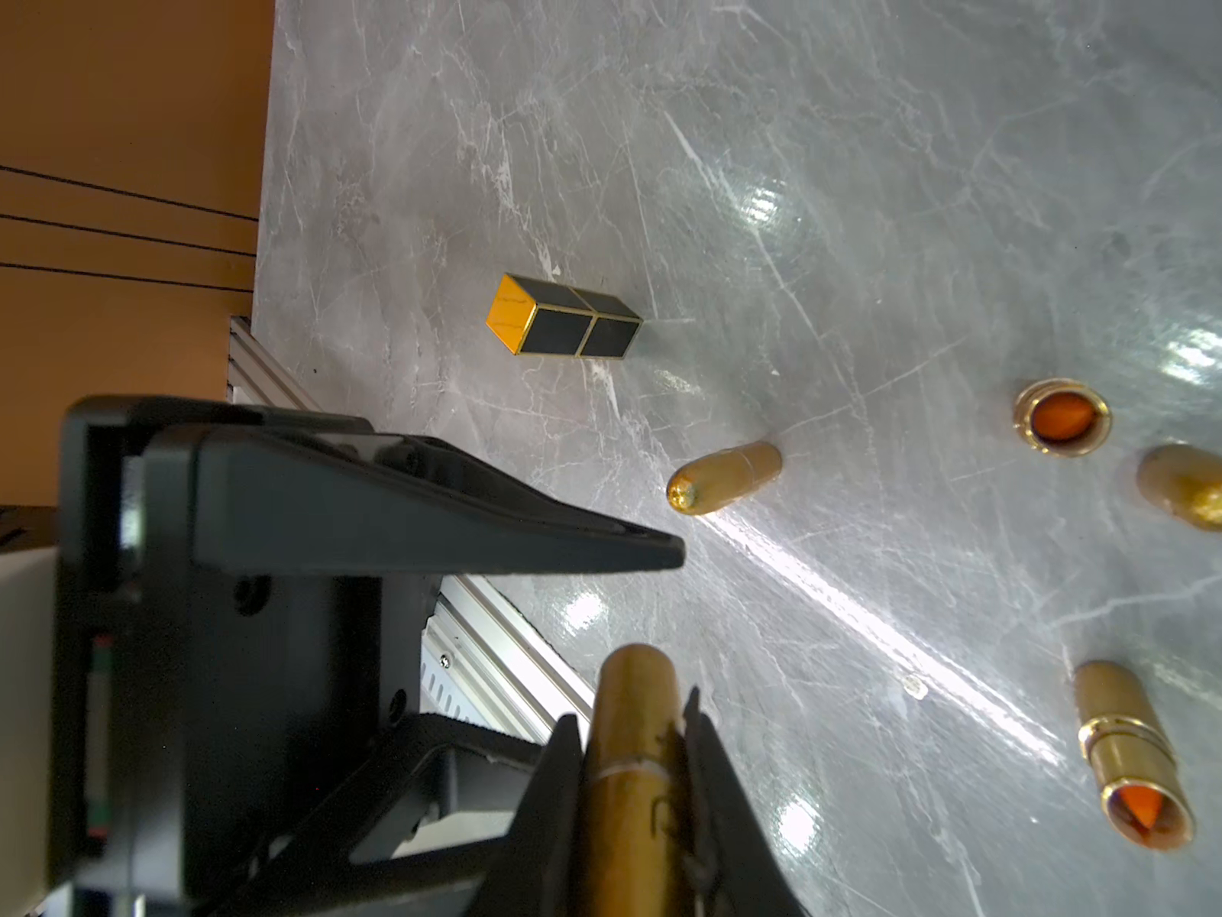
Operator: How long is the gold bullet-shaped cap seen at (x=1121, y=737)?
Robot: I'd say 5.5cm.
